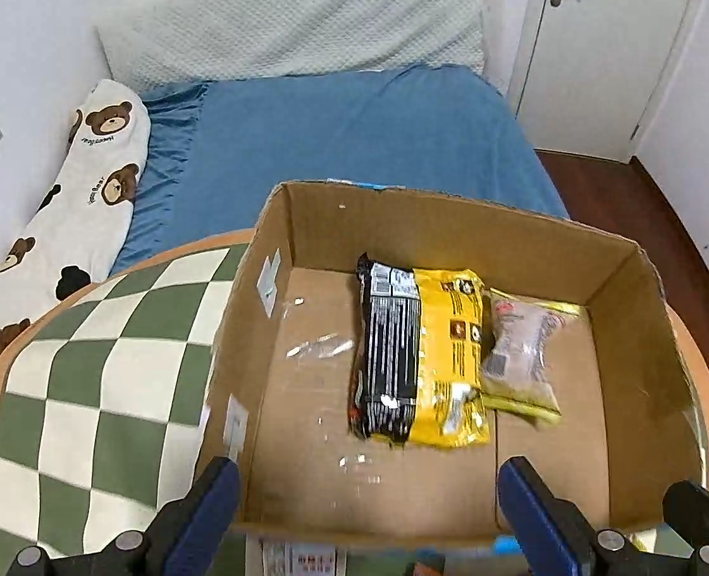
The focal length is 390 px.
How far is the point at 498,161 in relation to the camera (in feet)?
3.23

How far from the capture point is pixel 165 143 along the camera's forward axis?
1142 millimetres

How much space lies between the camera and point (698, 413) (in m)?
0.20

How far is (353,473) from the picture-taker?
0.889 feet

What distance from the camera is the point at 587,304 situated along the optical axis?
1.201ft

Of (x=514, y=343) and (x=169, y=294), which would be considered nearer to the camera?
(x=514, y=343)

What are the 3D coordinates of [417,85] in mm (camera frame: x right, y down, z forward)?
(216, -740, 1251)

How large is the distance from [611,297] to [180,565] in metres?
0.40

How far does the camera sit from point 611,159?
6.000 feet

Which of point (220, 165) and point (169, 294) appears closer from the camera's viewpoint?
point (169, 294)

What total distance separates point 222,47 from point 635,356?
1.58 meters

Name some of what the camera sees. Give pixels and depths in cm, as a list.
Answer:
- blue sheet (353, 134): 108.1 cm
- pale textured pillow (296, 27): 121.3 cm
- long bear-print bolster (74, 198): 90.5 cm
- green-and-cream checked blanket (112, 381): 29.5 cm

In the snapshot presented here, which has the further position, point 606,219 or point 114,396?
point 606,219

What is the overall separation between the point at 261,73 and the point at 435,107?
702 millimetres

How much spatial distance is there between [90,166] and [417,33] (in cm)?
122.7

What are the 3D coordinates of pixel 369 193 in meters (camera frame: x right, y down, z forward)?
(0.012, -0.075, 0.303)

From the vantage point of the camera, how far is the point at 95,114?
3.323 feet

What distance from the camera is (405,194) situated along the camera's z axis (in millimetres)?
301
